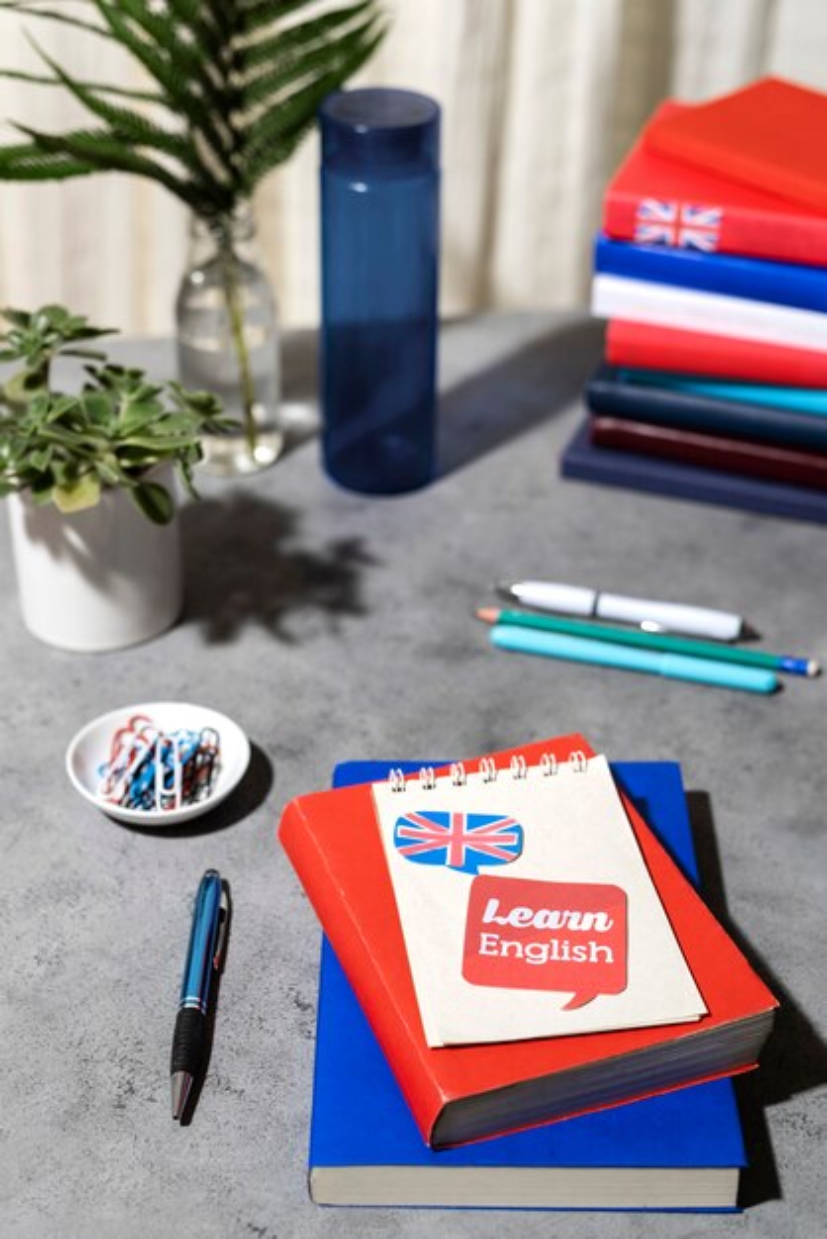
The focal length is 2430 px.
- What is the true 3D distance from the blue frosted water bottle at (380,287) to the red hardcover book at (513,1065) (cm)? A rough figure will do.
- Roughly 48 centimetres in a straight line.
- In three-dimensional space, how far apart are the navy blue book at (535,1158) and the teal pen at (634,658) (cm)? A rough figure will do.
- 32 centimetres or so.
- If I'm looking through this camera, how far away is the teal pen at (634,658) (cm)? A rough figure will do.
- The depth is 116 centimetres.
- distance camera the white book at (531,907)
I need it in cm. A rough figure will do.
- Its depth is about 95 centimetres.
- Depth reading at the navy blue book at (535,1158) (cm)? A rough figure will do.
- Maybe 89 centimetres.
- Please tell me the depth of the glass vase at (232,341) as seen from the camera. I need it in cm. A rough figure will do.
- Looks like 128 centimetres.
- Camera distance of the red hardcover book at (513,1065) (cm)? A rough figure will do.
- The camera is 89 centimetres from the red hardcover book at (513,1065).
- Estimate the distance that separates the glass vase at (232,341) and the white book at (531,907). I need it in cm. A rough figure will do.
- 44 centimetres or so.
